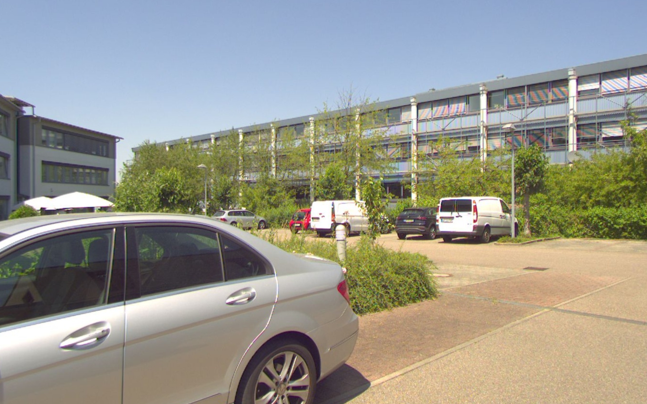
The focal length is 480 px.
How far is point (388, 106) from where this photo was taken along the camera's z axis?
42.9m

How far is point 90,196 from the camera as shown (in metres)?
25.3

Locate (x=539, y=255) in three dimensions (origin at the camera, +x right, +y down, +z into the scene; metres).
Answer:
(6.46, 1.54, 14.88)

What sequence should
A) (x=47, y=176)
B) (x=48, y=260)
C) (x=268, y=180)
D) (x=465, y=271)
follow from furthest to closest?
1. (x=47, y=176)
2. (x=268, y=180)
3. (x=465, y=271)
4. (x=48, y=260)

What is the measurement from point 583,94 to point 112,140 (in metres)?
48.1

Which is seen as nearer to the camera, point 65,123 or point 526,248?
point 526,248

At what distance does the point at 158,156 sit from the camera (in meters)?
46.6

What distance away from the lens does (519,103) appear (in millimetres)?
35208

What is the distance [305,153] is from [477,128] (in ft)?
51.9

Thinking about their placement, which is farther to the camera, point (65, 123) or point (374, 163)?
point (65, 123)

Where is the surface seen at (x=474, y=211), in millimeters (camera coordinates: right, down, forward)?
(5993, 337, 19545)

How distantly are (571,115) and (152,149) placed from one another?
37.2 m

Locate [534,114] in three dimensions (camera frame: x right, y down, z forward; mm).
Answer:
(14664, -5929, 34507)

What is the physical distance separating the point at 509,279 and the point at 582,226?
14.2 metres

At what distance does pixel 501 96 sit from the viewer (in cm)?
4200

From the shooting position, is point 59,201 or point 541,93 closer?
point 59,201

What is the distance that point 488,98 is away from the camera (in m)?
36.3

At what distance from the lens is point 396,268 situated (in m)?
7.79

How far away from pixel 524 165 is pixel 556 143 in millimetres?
15477

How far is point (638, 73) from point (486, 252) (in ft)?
73.0

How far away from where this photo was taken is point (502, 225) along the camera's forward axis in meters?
21.0

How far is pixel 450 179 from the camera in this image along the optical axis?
2832 cm

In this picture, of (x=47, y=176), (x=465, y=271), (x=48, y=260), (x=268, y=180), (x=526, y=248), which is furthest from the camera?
(x=47, y=176)
